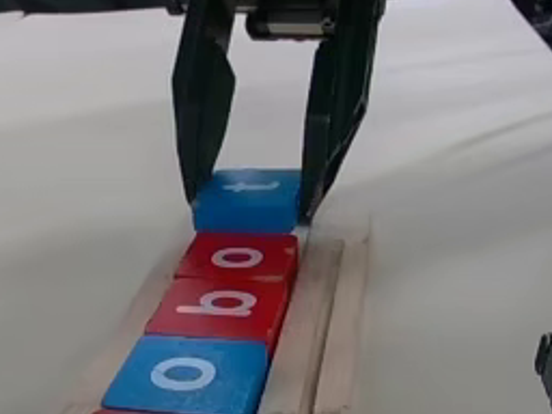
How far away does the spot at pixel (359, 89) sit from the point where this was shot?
Approx. 9.9 in
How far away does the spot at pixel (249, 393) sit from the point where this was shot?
Approx. 6.5 in
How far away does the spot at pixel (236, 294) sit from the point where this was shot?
Approx. 8.2 in
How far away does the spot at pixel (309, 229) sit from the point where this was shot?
Approx. 9.7 in
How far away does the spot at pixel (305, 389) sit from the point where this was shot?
Approx. 6.9 in
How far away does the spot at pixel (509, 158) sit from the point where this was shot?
Approx. 12.5 in
